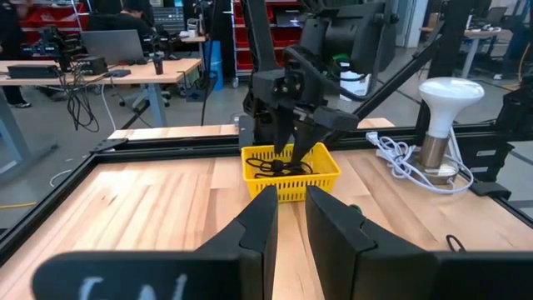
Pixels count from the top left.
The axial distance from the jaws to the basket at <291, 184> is 283 millimeters.
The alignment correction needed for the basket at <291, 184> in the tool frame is 25 millimeters to the right and 136 millimeters down.
